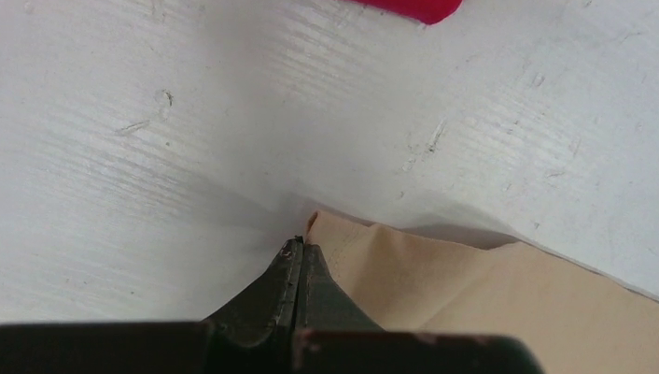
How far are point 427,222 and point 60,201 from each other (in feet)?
0.458

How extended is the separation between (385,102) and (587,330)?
0.569 ft

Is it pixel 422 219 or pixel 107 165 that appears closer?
pixel 107 165

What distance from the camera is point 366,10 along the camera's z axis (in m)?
0.135

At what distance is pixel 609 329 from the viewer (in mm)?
218

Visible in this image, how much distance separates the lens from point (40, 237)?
5.55 inches

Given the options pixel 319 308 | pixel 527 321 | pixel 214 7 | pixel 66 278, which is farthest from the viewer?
pixel 527 321

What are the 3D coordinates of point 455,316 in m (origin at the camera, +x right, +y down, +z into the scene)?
(0.060, 0.062, 0.191)

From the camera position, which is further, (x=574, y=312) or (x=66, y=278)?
(x=574, y=312)

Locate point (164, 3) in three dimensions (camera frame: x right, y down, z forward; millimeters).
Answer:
(-50, -56, 123)

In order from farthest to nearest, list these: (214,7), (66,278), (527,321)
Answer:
(527,321), (66,278), (214,7)

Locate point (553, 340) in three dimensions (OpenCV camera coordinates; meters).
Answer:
(0.119, 0.082, 0.212)

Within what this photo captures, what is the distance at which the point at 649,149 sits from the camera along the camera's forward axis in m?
0.178

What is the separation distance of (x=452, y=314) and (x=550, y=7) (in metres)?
0.133

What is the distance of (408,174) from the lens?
16.0 centimetres

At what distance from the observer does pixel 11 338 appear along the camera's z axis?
0.103ft

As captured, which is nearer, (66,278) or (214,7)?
(214,7)

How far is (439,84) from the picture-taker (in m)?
0.149

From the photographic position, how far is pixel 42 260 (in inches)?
5.66

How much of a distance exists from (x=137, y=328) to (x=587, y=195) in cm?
19.8

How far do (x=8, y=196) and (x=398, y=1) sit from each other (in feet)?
0.469

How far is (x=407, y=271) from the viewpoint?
0.173 m

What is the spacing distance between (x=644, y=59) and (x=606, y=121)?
2.5cm
